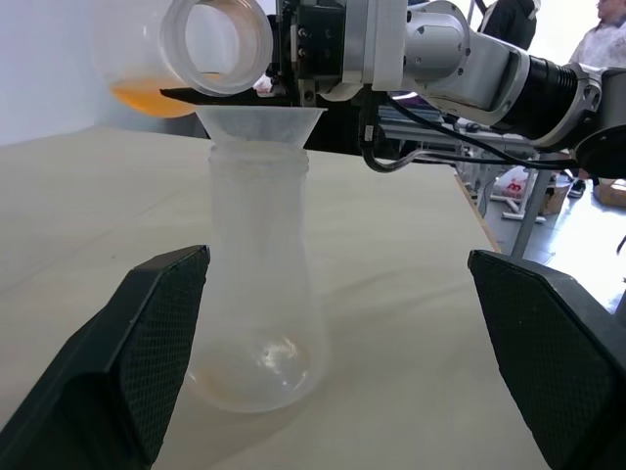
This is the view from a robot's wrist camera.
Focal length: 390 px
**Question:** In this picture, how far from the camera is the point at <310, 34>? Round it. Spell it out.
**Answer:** Eighteen centimetres

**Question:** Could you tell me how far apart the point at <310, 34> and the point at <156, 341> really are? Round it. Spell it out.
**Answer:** Seventeen centimetres

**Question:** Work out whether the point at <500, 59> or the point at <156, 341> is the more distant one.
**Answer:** The point at <500, 59>

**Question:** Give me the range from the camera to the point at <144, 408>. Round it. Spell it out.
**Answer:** Six centimetres

